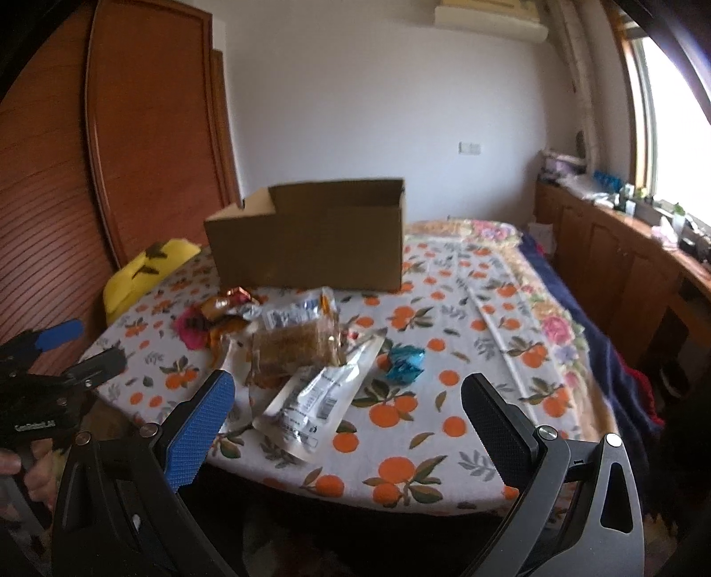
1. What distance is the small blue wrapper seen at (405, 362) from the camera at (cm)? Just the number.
24.2
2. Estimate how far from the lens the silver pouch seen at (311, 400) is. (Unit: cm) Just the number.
21.9
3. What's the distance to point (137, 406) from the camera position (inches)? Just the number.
8.7
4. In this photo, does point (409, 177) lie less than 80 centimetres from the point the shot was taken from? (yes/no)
no
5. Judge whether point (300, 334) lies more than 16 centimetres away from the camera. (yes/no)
yes
